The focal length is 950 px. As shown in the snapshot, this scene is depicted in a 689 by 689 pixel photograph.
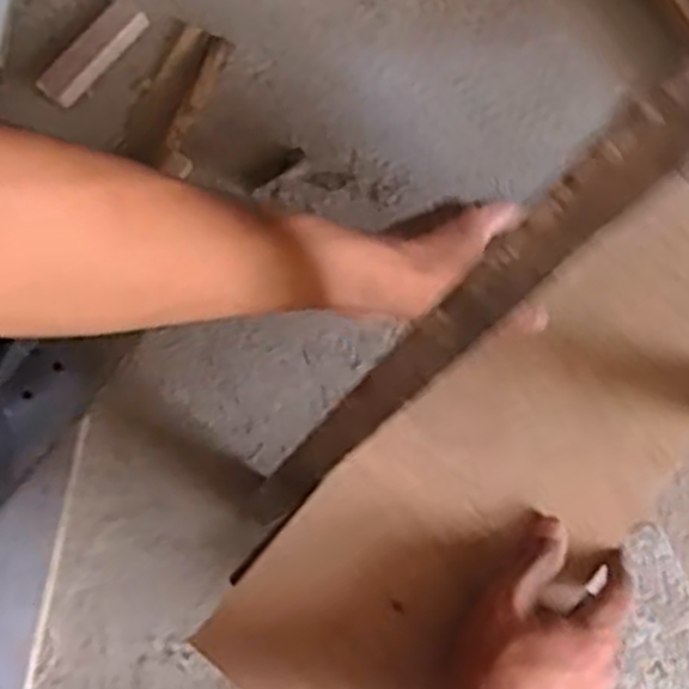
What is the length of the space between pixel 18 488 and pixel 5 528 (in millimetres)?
29

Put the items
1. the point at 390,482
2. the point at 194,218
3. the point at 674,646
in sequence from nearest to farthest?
1. the point at 194,218
2. the point at 390,482
3. the point at 674,646

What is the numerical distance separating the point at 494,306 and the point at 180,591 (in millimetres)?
474

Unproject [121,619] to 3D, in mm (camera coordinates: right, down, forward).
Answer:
(-163, 200, 720)

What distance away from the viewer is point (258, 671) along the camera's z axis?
0.547m

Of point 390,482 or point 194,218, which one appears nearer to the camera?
point 194,218

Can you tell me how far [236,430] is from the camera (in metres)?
0.741

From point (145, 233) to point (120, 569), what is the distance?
0.439m

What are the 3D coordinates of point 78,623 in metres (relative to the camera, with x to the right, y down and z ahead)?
(-0.195, 0.204, 0.723)

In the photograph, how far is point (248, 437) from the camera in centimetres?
74.0

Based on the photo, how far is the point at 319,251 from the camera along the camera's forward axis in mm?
429

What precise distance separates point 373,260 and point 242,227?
0.083 metres

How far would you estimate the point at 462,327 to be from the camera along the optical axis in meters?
0.345

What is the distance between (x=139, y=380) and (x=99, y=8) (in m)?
0.320

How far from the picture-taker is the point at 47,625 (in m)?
0.719

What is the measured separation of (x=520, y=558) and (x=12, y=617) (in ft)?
1.238

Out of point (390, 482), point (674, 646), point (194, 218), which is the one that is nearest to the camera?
point (194, 218)

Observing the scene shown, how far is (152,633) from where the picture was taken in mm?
717

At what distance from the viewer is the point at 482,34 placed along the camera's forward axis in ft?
2.596

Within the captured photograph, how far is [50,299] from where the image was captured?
13.34 inches

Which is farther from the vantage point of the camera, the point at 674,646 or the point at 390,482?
the point at 674,646

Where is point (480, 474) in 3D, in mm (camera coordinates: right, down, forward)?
(81, 76, 562)
